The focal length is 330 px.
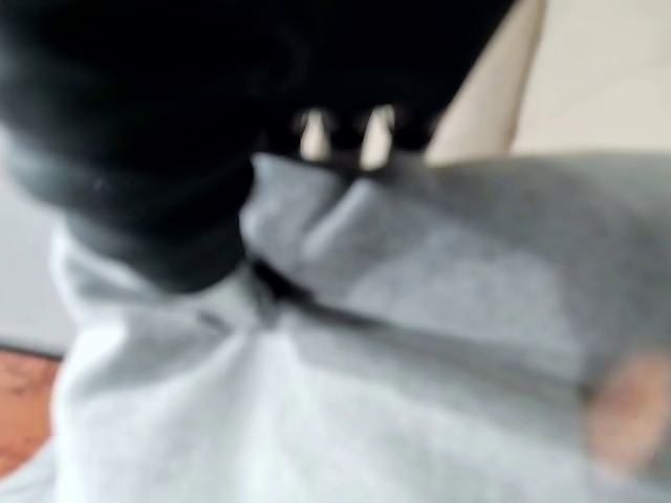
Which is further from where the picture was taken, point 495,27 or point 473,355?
point 473,355

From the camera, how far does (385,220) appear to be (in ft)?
0.303

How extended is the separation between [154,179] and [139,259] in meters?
0.021

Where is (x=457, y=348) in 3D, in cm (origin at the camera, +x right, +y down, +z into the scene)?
(3.9, 2.3, 9.3)

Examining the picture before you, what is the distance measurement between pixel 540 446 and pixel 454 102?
0.290 feet

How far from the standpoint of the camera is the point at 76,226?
0.207ft

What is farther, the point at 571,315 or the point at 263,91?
the point at 571,315

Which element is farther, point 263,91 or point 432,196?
point 432,196

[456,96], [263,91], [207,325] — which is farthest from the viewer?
[207,325]

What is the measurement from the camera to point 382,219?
93mm

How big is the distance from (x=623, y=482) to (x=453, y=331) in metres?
0.055

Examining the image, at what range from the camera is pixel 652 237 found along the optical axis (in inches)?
3.63

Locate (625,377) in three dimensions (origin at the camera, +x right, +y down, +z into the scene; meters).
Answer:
(0.081, 0.029, 0.088)

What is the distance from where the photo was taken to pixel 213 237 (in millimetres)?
72

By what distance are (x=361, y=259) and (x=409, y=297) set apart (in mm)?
18

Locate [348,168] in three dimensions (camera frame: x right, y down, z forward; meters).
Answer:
(0.008, -0.028, 0.094)

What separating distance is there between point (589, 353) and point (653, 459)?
1.18 inches

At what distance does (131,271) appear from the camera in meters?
0.072

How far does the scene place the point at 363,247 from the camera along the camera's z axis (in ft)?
0.309

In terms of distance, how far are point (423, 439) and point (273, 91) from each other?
0.090 m

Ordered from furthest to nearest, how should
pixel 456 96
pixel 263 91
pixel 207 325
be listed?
pixel 207 325 → pixel 456 96 → pixel 263 91

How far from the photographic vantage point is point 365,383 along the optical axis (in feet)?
0.312

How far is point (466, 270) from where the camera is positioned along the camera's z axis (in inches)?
3.77
